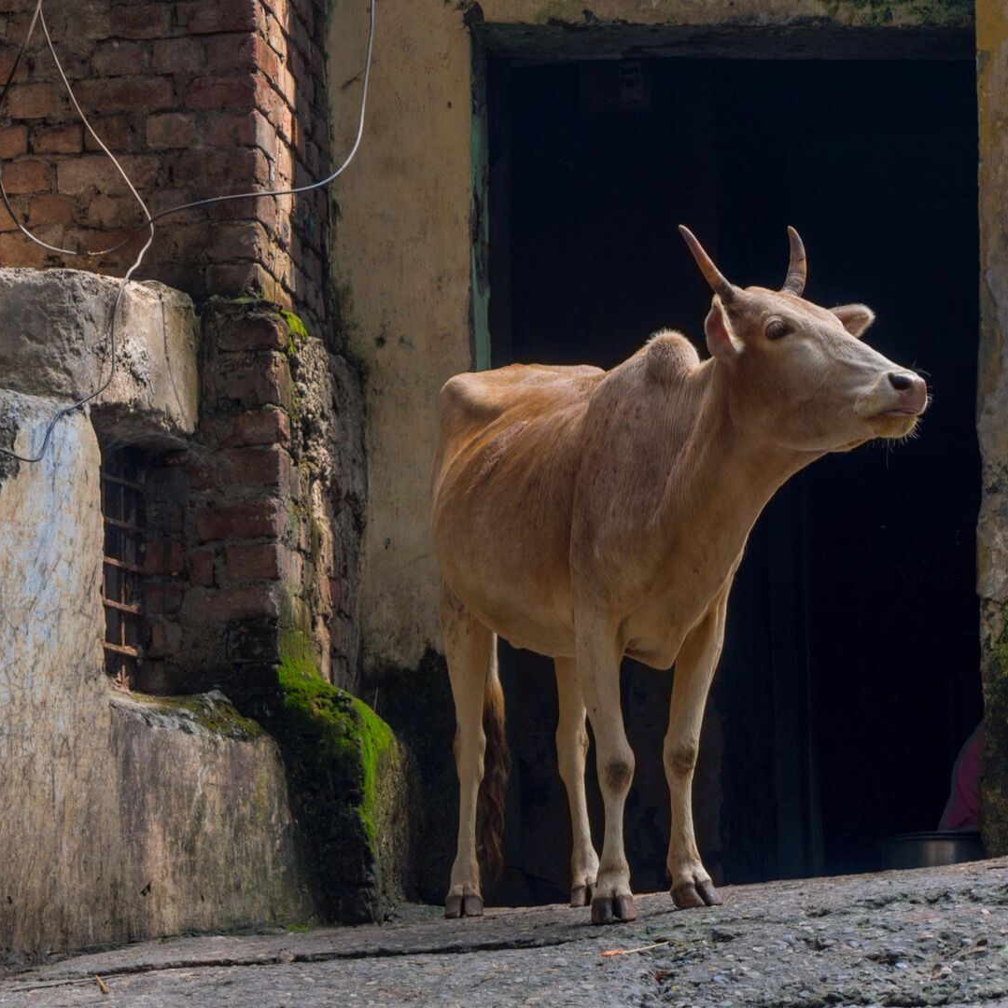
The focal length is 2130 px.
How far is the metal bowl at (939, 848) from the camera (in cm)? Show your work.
Opposite edges: (880, 853), (983, 844)
Physical size ≈ 36.8 cm
Size in the image = √((983 - 880)² + (853 - 844)²) = 103 px
Distance = focal length × physical size / size in the image = 2130 × 36.8 / 103 = 761.0 cm
